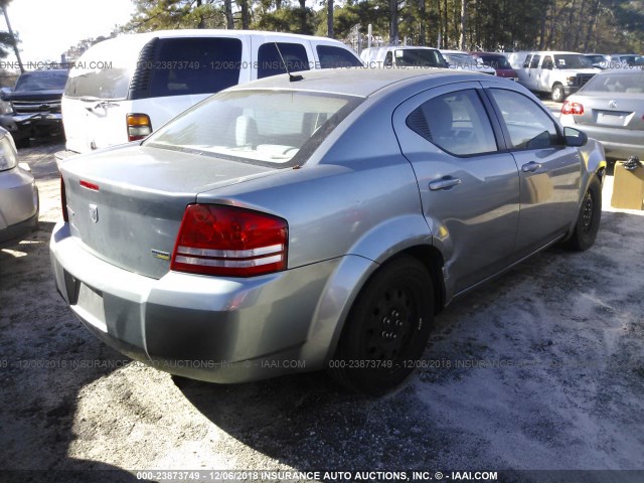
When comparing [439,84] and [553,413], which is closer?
[553,413]

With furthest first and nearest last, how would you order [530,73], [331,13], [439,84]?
1. [331,13]
2. [530,73]
3. [439,84]

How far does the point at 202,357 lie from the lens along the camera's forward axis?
7.27 feet

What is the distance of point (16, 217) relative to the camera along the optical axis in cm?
417

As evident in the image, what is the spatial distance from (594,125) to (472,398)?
6.40m

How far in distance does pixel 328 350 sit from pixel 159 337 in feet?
2.41

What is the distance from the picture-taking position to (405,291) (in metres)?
2.85

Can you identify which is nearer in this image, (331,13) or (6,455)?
(6,455)

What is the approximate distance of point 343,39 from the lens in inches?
1411

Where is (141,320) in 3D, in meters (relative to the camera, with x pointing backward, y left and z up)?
(-2.26, 0.74, -0.33)

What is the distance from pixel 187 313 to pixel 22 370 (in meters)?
1.61

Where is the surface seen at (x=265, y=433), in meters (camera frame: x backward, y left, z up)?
(-2.58, 0.27, -0.90)

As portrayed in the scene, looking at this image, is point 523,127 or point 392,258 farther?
point 523,127

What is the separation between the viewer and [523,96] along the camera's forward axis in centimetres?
398

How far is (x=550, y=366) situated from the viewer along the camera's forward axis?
311cm

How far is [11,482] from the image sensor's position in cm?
229

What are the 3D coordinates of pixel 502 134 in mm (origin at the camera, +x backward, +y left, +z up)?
(-3557, -1169, 694)

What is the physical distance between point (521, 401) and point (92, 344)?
99.5 inches

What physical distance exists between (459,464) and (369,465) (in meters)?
0.39

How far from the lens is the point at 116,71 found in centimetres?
569

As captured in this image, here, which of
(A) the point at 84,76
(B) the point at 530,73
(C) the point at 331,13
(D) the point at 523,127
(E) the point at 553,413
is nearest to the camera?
(E) the point at 553,413

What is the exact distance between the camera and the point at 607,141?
7629mm

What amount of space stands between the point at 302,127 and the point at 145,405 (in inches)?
64.5
